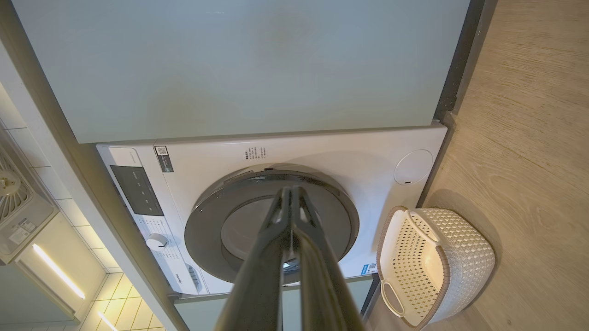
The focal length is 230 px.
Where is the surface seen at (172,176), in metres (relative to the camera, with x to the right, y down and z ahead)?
(-0.276, 0.025, 0.505)

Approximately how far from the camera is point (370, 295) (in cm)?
97.3

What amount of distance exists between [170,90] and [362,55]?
1.219 ft

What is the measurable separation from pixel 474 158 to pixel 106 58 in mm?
779

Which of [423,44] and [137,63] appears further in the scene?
[423,44]

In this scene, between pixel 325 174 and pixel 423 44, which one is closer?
pixel 423 44

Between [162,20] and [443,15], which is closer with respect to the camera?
[162,20]

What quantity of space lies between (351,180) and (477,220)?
30.6 cm

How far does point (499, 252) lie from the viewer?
47.1 centimetres

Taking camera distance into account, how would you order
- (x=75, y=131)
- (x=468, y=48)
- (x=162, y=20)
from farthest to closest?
(x=468, y=48), (x=75, y=131), (x=162, y=20)

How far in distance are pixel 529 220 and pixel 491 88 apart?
0.282m

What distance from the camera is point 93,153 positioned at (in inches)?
18.12

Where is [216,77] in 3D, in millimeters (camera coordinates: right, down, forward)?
(-146, -164, 418)

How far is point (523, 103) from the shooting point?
0.413m

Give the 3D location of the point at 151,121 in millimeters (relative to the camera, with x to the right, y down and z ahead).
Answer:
(-281, -87, 436)

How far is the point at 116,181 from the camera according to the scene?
19.22 inches

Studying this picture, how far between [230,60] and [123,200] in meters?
0.427

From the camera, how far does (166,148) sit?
46.5 centimetres

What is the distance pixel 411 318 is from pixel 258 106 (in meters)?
0.661

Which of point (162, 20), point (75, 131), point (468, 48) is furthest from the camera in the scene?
point (468, 48)

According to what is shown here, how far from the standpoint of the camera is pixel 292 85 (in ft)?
1.472

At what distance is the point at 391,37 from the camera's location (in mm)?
430

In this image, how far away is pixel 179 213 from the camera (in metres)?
0.565
